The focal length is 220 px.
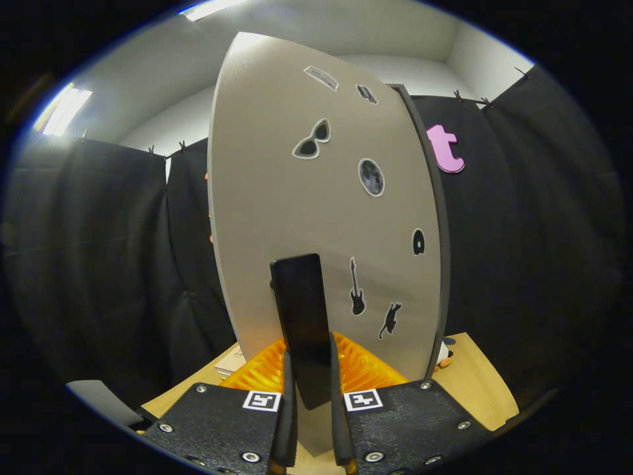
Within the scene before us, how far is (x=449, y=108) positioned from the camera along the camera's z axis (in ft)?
2.373

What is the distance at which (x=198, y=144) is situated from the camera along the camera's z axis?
1.099 m

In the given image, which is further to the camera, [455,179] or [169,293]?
[169,293]

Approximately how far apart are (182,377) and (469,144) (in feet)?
6.775

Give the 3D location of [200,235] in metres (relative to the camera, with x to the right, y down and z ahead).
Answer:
(-0.618, -0.016, 1.033)

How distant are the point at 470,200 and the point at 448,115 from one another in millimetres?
492

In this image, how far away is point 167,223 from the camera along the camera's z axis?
41.89 inches

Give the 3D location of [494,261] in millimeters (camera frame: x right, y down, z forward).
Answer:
(773, 107, 692)

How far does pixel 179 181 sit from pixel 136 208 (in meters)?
0.333

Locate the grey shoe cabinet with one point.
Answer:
(306, 218)

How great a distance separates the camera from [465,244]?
2.432 feet

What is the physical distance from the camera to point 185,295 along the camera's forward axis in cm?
102.0

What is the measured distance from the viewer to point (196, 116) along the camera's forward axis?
52.93 inches

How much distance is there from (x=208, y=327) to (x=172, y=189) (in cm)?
97.1

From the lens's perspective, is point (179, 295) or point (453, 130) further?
point (179, 295)

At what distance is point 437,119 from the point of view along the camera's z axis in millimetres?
745

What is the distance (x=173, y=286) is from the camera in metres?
1.001
